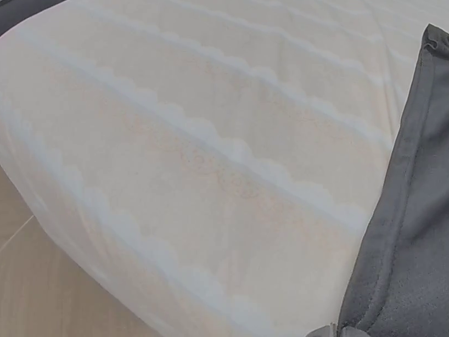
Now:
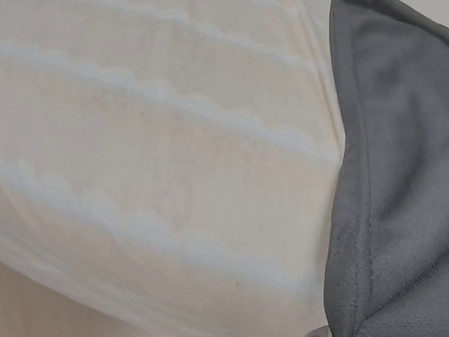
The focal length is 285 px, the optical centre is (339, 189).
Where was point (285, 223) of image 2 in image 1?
[332, 309]
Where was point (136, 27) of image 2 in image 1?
[226, 81]
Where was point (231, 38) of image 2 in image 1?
[314, 104]
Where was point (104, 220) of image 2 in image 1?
[162, 266]
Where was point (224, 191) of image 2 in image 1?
[280, 265]
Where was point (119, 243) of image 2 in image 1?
[173, 290]
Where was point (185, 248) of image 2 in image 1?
[231, 312]
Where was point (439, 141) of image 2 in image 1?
out of view
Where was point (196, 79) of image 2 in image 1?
[274, 144]
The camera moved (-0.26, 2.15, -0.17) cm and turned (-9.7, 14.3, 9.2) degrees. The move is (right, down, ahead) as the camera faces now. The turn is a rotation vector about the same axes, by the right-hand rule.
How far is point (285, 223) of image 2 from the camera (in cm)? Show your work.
Match in image 1: (332, 309)
Lens distortion: too large to triangulate
Estimated depth: about 13.9 cm
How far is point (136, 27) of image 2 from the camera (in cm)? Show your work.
Match in image 1: (226, 81)
Lens distortion: too large to triangulate
Estimated depth: about 16.3 cm
